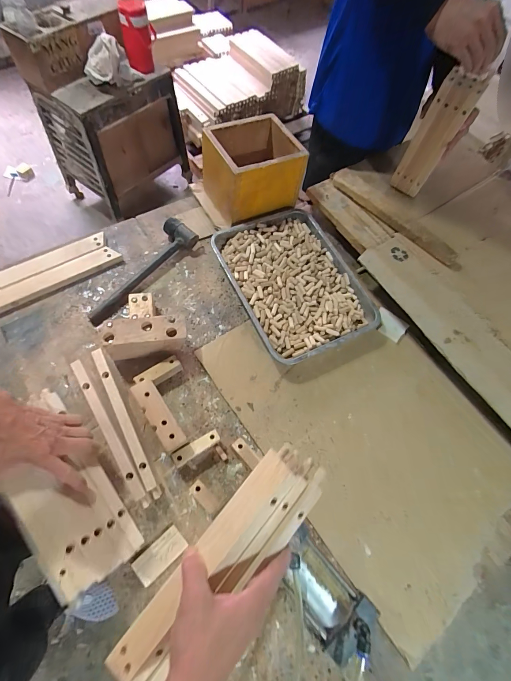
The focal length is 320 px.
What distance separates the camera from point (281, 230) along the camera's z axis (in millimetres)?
842

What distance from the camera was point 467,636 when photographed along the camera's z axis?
1.074m

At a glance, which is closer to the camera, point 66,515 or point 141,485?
point 66,515

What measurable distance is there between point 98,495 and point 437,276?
835mm

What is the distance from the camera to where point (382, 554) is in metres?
0.590

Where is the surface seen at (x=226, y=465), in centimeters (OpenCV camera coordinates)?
(-5.7, 24.4, 63.3)

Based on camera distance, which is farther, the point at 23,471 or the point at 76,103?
the point at 76,103

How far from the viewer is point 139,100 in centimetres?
136.8

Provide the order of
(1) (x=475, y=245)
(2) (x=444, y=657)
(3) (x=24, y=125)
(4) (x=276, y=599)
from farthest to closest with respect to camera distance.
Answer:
(3) (x=24, y=125) → (2) (x=444, y=657) → (1) (x=475, y=245) → (4) (x=276, y=599)

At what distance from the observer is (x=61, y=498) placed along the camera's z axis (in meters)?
0.500

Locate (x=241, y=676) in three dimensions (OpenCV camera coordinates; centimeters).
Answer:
(-2.2, 52.4, 50.7)

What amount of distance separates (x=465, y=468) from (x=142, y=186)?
1.868 m

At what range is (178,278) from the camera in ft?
2.631

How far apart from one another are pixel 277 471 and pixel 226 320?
442 millimetres

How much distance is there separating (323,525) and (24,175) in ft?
6.731

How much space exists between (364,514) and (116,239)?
0.841 metres

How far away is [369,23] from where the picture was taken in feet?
2.357

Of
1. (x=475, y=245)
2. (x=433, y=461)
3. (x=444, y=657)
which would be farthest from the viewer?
(x=444, y=657)

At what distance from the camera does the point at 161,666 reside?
34.2 cm

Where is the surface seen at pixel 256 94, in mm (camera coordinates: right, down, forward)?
(4, -1401, 1846)

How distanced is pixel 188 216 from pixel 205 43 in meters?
1.721

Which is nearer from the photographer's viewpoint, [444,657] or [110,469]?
[110,469]

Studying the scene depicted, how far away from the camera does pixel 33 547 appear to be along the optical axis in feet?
1.507
